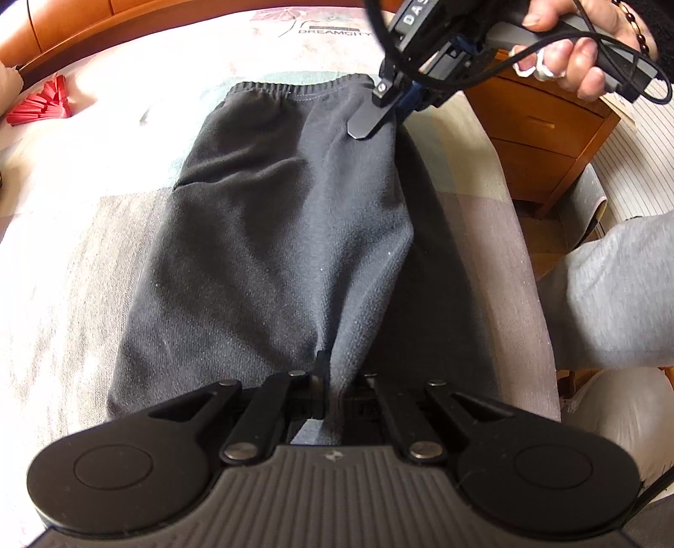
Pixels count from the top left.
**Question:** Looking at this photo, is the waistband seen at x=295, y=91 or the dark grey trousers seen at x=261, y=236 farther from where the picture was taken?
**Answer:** The waistband.

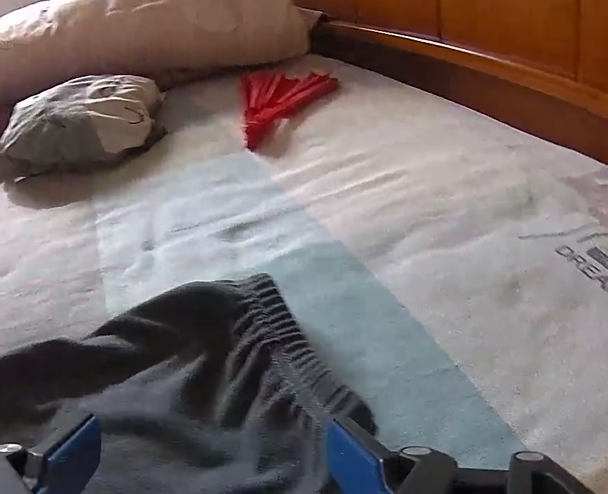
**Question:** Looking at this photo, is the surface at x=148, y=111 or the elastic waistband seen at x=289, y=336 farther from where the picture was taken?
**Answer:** The surface at x=148, y=111.

